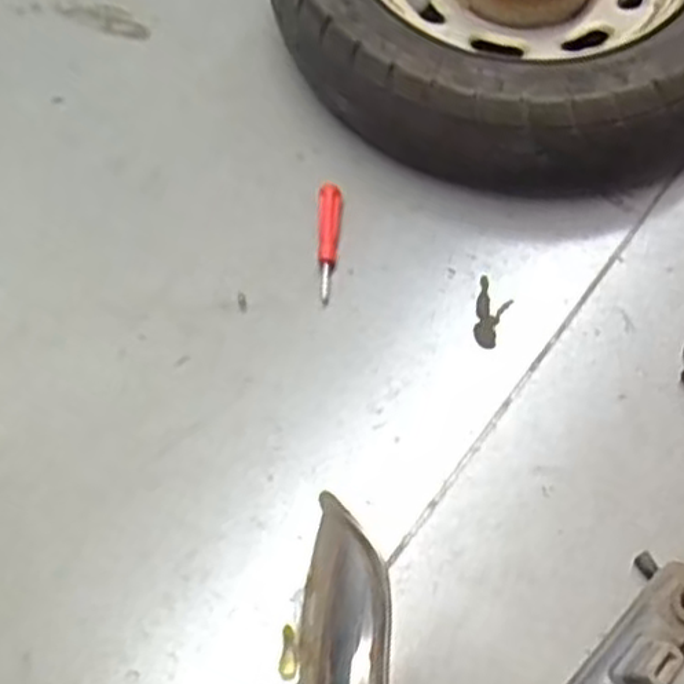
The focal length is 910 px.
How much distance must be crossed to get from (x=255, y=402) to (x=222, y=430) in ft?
0.094

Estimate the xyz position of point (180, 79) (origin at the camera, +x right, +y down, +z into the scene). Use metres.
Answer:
(-0.125, -0.209, 0.810)

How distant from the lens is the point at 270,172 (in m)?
0.743

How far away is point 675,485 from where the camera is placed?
56.0 centimetres

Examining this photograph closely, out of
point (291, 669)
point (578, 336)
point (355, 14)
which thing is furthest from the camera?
point (355, 14)

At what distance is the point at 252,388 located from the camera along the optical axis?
2.091 ft

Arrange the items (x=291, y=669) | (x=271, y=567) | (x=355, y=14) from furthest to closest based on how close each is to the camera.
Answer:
(x=355, y=14) > (x=271, y=567) > (x=291, y=669)

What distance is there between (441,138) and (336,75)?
0.289 ft

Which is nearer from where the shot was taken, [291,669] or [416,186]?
[291,669]

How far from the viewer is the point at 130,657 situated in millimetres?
548

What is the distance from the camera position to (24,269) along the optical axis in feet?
2.339

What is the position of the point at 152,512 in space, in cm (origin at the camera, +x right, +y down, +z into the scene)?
(-11.9, 11.1, 60.0)

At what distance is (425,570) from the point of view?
1.826ft

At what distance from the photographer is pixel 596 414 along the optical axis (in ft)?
1.963

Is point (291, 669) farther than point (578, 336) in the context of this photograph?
No

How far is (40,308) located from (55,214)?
8.7 cm

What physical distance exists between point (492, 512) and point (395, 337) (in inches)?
5.81

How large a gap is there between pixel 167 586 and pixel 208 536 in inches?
1.55

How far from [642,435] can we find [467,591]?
0.525ft

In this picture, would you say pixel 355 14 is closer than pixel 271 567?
No

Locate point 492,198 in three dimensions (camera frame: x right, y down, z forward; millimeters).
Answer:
(117, -108, 712)

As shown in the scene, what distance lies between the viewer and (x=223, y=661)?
0.545 metres

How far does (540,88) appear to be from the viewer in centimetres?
65.9
